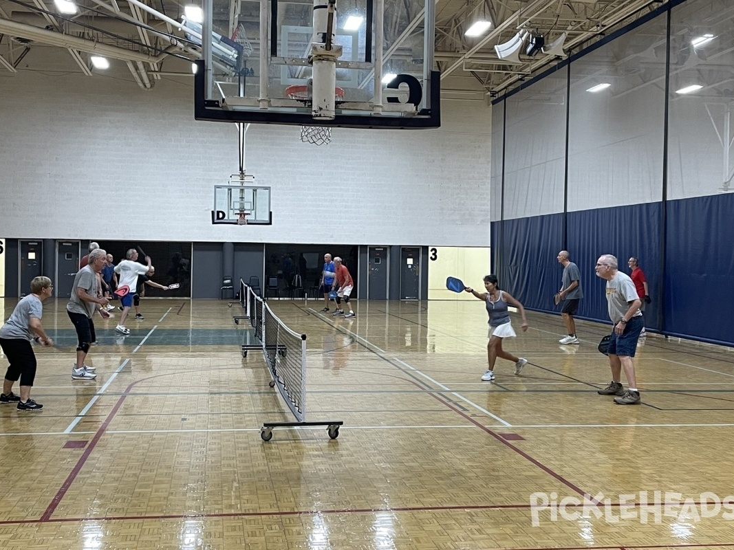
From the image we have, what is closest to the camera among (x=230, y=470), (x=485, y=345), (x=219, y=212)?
(x=230, y=470)

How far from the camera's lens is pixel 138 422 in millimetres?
8073

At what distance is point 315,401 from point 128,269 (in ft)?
31.5

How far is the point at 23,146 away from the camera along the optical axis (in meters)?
29.1

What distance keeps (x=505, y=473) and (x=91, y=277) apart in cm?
693

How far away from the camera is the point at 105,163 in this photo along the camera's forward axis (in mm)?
29712

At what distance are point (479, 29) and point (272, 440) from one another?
17131mm

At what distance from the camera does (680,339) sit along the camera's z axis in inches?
725

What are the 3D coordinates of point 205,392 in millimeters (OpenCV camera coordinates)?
(-2175, 1578, 9895)

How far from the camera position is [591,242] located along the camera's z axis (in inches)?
887

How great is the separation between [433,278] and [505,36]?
1198 centimetres

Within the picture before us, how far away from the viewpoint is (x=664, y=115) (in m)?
18.8

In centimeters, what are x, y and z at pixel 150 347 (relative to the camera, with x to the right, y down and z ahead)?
(-427, 143, 1449)

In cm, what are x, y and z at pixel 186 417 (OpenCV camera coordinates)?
(-205, 162, 836)

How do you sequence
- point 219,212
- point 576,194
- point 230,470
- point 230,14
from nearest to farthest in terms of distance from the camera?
point 230,470 → point 230,14 → point 576,194 → point 219,212

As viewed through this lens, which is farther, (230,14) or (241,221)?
(241,221)

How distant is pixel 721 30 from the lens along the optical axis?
16525 mm

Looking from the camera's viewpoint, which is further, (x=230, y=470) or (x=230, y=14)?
(x=230, y=14)

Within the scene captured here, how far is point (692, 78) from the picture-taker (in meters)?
17.6

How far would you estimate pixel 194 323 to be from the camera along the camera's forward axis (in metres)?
20.0

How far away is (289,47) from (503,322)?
5.02m

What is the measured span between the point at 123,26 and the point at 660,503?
89.0 ft

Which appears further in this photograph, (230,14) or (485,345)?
(485,345)
